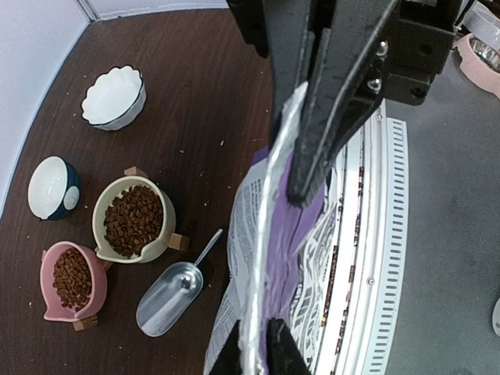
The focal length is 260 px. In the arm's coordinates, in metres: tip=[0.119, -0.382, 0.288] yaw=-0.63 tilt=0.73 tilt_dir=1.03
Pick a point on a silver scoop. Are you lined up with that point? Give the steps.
Silver scoop: at (180, 284)
Where the gripper would land if lowered vertically: (259, 331)
Offset right in the image ≈ -0.132 m
Offset up in the image ≈ 0.003 m
Image right, in the arm's axes = (cos(yaw), sin(yaw)) = (cos(-0.63), sin(-0.63)) = (0.808, -0.589)
Image up, in the arm's axes = (-sin(yaw), cos(yaw)) = (0.589, 0.808)
Move = offset right · image right + offset up · image up = -0.132 · (0.808, -0.589) + 0.003 · (0.589, 0.808) = (-0.105, 0.080) m
Goal = tip + move = (0.119, -0.382) + (-0.105, 0.080) = (0.014, -0.302) m
Distance to move = √((-0.105)² + 0.080²) = 0.132 m
Lined up (within 0.02 m)? 0.132 ≥ 0.02, so no
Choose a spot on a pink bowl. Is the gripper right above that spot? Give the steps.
Pink bowl: at (56, 312)
Where the gripper would land if lowered vertically: (259, 331)
Offset right in the image ≈ -0.341 m
Offset up in the image ≈ -0.069 m, ignoring height (the point only appears above the landing spot because of the viewpoint)
Image right, in the arm's axes = (cos(yaw), sin(yaw)) = (cos(-0.63), sin(-0.63)) = (0.808, -0.589)
Image up, in the arm's axes = (-sin(yaw), cos(yaw)) = (0.589, 0.808)
Move = offset right · image right + offset up · image up = -0.341 · (0.808, -0.589) + (-0.069) · (0.589, 0.808) = (-0.316, 0.145) m
Goal = tip + move = (0.119, -0.382) + (-0.316, 0.145) = (-0.197, -0.237) m
Distance to move = √((-0.316)² + 0.145²) = 0.348 m
Lined up (within 0.02 m)? 0.348 ≥ 0.02, so no
